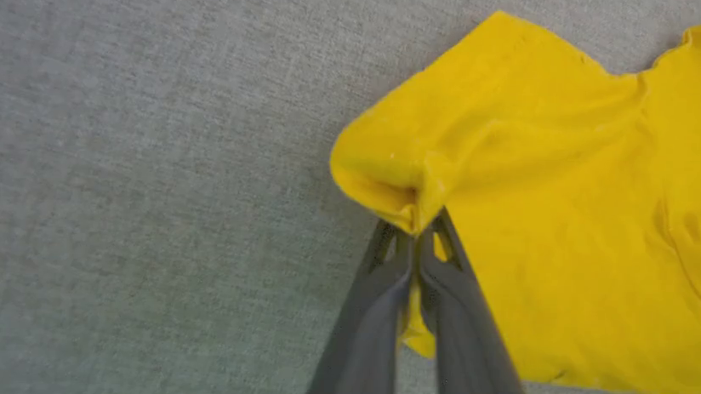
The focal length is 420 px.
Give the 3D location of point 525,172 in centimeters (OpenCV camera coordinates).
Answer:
(6.0, -0.9, 13.7)

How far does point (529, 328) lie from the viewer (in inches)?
5.15

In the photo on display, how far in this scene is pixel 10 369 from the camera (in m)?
0.11

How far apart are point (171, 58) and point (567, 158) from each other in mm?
133

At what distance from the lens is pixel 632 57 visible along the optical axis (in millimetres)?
166

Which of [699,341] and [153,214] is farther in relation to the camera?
[699,341]

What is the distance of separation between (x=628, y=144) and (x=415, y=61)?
0.10m

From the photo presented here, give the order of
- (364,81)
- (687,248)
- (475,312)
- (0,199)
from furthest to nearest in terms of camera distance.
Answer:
(687,248)
(364,81)
(0,199)
(475,312)

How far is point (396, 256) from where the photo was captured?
8.4 centimetres

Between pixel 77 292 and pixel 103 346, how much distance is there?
0.050 feet

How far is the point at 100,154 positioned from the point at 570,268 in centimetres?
14.9

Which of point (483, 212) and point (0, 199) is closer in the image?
point (0, 199)

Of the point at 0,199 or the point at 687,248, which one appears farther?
the point at 687,248

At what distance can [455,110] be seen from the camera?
0.411 feet

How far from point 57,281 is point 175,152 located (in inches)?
1.66

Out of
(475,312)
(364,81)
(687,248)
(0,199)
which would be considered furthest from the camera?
(687,248)

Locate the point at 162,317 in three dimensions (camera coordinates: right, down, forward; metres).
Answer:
(-0.049, 0.031, 0.115)

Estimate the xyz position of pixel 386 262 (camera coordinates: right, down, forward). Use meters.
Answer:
(0.008, 0.013, 0.086)

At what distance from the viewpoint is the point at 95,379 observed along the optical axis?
11.1 cm

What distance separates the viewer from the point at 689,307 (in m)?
0.15

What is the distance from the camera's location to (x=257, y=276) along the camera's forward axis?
0.12 m

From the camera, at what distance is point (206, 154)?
0.391ft

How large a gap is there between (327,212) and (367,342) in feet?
0.20
